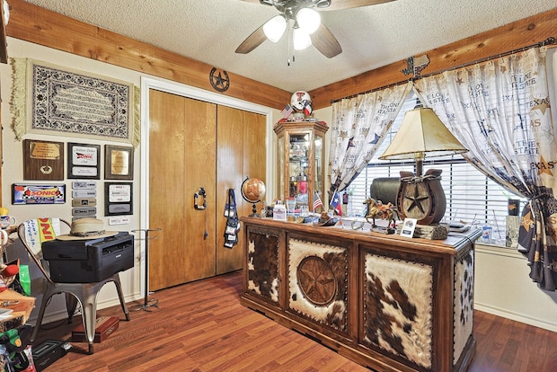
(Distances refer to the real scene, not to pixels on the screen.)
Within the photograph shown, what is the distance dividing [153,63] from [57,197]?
1637 mm

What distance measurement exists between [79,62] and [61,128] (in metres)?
0.64

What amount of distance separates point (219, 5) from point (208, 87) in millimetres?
1280

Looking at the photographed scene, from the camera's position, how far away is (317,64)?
3339 mm

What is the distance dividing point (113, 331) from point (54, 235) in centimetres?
91

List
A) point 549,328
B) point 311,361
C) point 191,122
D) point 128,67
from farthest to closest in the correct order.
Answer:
point 191,122 → point 128,67 → point 549,328 → point 311,361

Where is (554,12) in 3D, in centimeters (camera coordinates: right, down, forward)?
(228, -143, 228)

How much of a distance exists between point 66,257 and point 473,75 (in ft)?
12.3

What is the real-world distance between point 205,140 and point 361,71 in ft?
7.10

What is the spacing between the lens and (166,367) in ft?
5.95

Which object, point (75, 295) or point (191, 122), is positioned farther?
point (191, 122)

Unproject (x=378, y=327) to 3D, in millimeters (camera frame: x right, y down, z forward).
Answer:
(639, 902, 1782)

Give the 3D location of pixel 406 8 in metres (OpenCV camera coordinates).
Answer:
(1.06, -1.46, 2.28)

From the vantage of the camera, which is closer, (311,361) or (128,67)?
(311,361)

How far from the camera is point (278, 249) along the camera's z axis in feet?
7.86

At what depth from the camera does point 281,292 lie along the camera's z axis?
7.82ft

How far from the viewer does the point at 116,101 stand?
276 centimetres

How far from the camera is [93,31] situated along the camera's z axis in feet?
8.57

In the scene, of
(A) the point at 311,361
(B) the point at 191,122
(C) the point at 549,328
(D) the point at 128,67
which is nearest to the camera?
(A) the point at 311,361

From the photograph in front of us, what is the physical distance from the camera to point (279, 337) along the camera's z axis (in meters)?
2.19

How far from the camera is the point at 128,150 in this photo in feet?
9.32

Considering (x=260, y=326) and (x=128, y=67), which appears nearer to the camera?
(x=260, y=326)

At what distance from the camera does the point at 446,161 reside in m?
3.01
